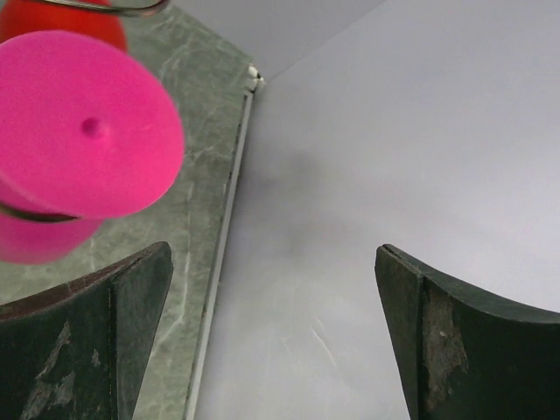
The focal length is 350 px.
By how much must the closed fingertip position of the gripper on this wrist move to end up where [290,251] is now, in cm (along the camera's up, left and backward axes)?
(-4.4, -0.8, -32.6)

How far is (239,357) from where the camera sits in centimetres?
48.6

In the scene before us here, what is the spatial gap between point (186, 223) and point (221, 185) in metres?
0.090

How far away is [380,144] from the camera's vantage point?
1.357ft

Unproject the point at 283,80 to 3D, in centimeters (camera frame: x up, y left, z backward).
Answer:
(23.9, 0.7, -64.3)

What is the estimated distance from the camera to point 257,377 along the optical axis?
1.468 ft

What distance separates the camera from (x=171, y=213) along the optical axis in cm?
50.6

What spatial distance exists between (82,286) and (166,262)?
5.0 cm

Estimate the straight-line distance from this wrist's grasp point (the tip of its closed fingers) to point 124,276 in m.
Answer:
0.065

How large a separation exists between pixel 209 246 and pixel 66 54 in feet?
1.392

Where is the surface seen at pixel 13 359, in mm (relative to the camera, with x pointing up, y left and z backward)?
(-27, 48, -60)

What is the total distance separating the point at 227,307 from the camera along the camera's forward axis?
543 mm

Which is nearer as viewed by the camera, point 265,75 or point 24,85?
point 24,85

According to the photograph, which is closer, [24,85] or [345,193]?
[24,85]

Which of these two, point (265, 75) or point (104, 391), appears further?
point (265, 75)

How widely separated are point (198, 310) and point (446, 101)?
0.425 meters

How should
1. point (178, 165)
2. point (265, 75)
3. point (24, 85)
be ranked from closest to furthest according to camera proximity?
point (24, 85) → point (178, 165) → point (265, 75)

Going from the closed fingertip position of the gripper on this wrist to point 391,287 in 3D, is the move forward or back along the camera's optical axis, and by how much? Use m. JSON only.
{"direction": "back", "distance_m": 0.020}

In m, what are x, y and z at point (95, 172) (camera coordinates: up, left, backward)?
(0.014, 0.075, -0.133)

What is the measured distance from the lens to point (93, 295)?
8.6 centimetres

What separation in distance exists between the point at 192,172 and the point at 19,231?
35.6 cm

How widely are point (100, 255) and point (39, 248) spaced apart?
0.813ft

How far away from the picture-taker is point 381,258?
0.468ft

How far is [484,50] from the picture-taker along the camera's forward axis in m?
0.346

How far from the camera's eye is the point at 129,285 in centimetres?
10.5

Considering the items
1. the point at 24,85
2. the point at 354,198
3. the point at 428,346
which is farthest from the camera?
the point at 354,198

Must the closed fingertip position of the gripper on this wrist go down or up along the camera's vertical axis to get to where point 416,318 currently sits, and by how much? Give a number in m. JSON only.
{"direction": "down", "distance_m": 0.018}
